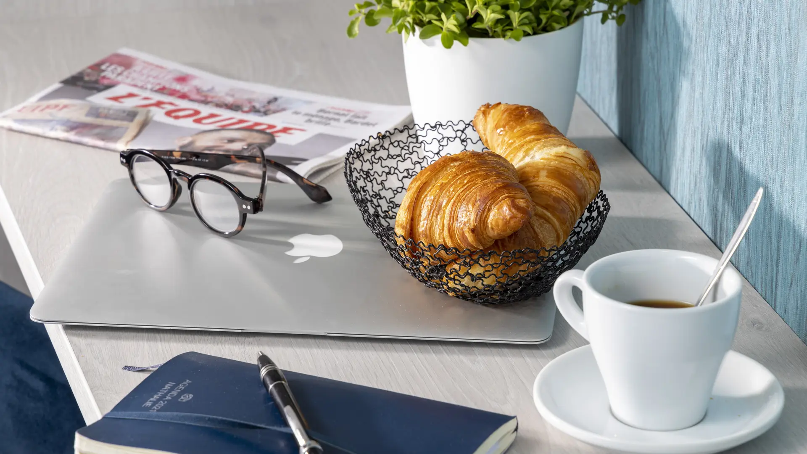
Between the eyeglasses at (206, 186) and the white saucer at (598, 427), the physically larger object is the eyeglasses.
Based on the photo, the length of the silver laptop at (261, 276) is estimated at 0.322 m.
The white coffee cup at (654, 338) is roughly 0.083 m across.
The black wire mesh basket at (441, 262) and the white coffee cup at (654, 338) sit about 0.170 m from each other.
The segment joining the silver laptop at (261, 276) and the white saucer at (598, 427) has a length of 0.265 m.
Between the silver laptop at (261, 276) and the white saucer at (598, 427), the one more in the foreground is the white saucer.
